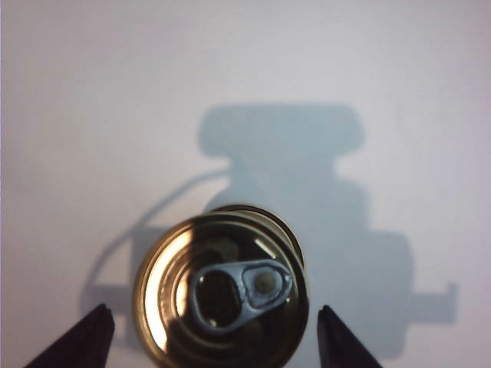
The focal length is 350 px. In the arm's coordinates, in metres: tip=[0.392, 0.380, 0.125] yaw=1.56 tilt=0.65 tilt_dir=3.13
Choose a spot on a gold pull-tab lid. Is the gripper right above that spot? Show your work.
Gold pull-tab lid: at (223, 294)
Where the gripper would land: (221, 307)
Gap right in the picture: about 0.001 m
Gap up in the picture: about 0.004 m
Picture right, in the arm's axes = (cos(yaw), sin(yaw)) = (cos(1.56), sin(1.56)) = (0.011, 1.000)
Picture up, in the arm's axes = (-sin(yaw), cos(yaw)) = (-1.000, 0.011)
Move = gap right * picture right + gap up * picture up = 0.001 * (0.011, 1.000) + 0.004 * (-1.000, 0.011) = (-0.004, 0.001) m
New position = tip + move = (0.392, 0.380) + (-0.004, 0.001) = (0.388, 0.381) m
Distance to move = sqrt((-0.004)^2 + 0.001^2) = 0.004 m
Lined up (within 0.02 m)? 0.004 < 0.02, so yes
